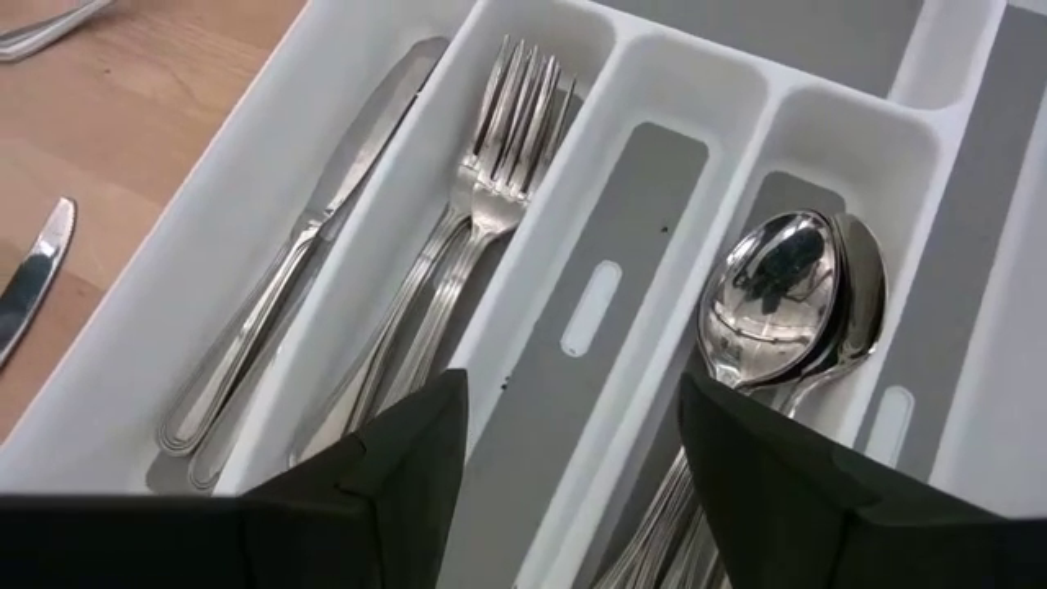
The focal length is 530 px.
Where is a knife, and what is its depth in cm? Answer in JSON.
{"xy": [223, 365], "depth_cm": 21.5}
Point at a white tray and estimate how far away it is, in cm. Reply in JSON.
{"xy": [838, 112], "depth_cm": 19.0}
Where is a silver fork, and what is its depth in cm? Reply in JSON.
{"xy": [507, 174], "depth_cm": 21.5}
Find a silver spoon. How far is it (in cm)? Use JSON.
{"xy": [769, 296], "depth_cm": 17.2}
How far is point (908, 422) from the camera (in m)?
0.190
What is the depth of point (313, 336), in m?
0.191
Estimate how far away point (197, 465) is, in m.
0.208
